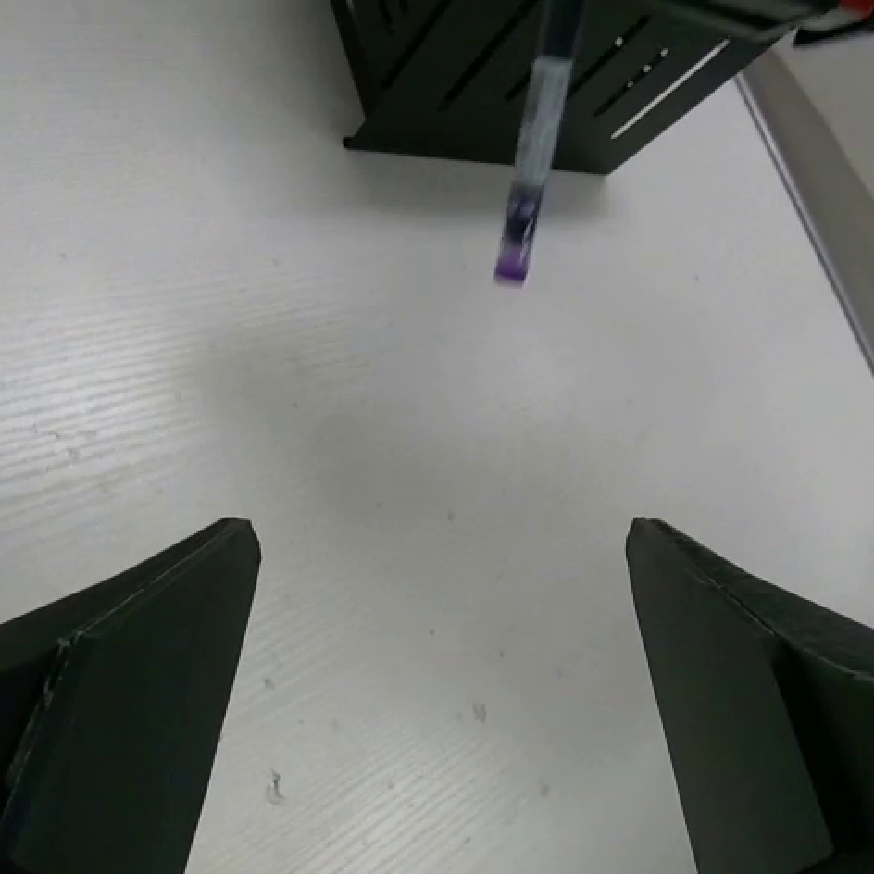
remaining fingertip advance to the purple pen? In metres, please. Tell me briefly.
0.101m from the fingertips.
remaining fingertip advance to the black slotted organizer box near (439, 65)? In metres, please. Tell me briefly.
0.241m from the fingertips.
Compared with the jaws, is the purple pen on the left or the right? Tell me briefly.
Easy: right.
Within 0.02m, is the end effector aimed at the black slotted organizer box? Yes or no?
yes
